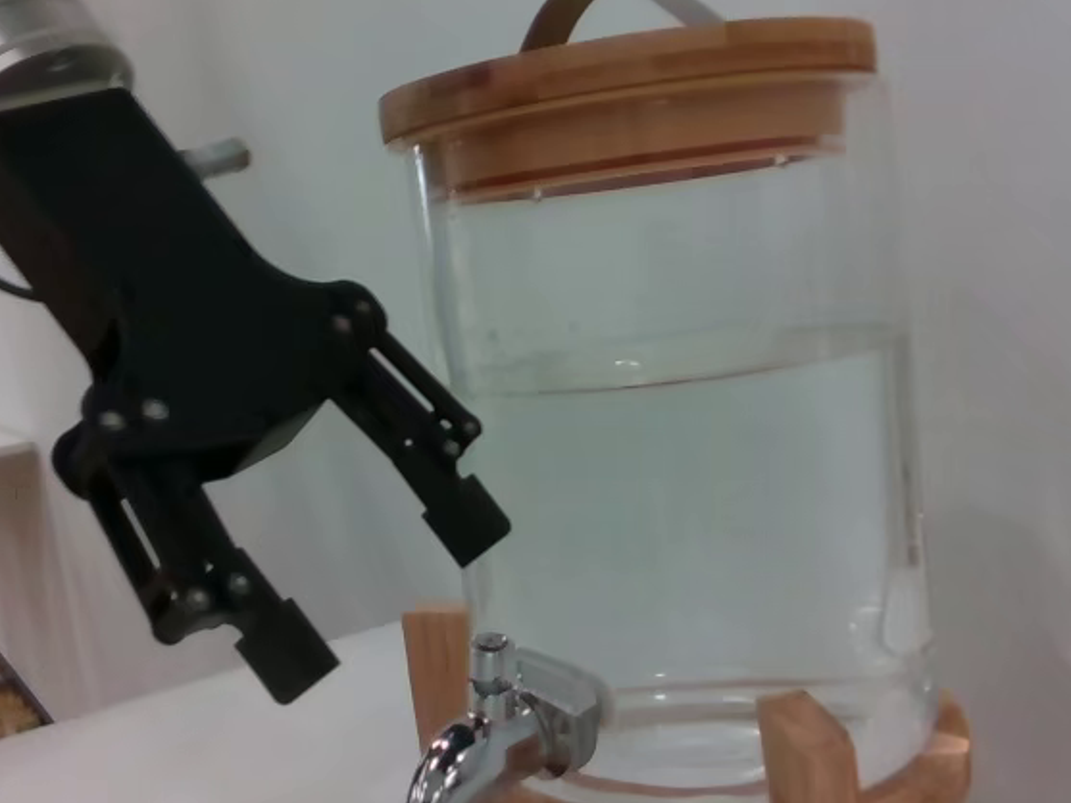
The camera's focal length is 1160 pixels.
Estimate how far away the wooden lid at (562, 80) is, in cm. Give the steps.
Physical span ≈ 14.1 cm
Endpoints: (381, 108), (871, 34)
Apparent span = √((871 - 381)² + (108 - 34)²) = 496 px
Depth = focal length × physical span / apparent span = 1160 × 14.1 / 496 = 33.0 cm
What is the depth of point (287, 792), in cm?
64.7
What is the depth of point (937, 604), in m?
0.518
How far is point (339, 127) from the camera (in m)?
0.869
